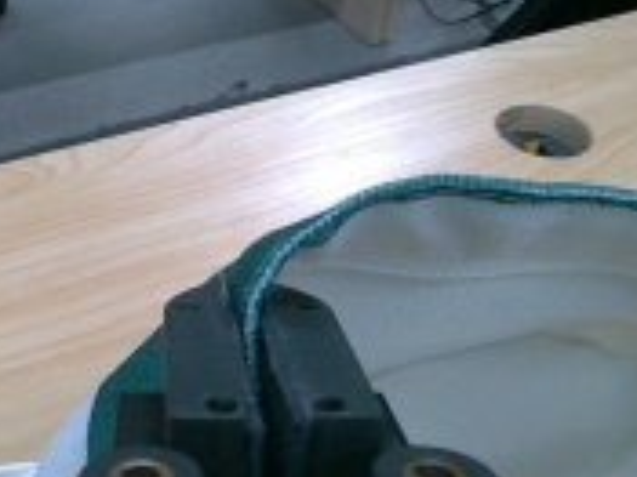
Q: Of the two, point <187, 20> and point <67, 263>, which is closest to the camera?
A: Point <67, 263>
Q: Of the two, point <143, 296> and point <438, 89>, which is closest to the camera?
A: Point <143, 296>
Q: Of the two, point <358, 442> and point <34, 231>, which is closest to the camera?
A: Point <358, 442>
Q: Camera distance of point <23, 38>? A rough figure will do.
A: Roughly 66 inches
